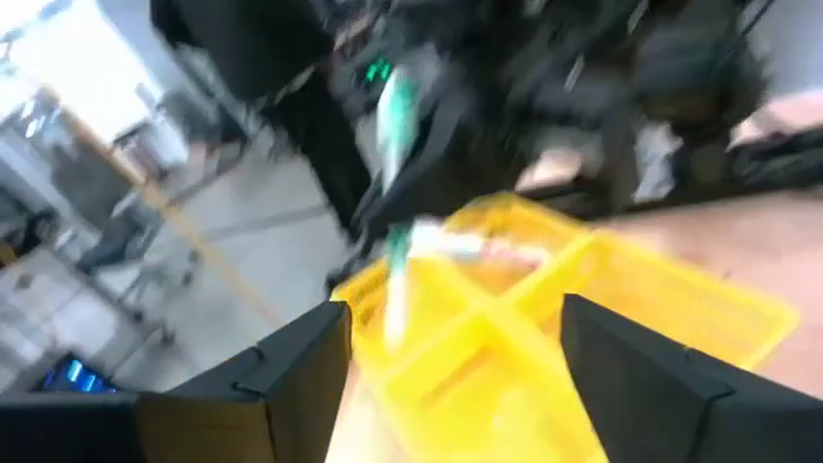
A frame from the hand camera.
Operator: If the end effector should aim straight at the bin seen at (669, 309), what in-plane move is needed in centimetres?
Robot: Right 18.5 centimeters; down 10.7 centimeters
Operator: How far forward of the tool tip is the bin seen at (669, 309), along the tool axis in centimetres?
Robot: 18.5 centimeters
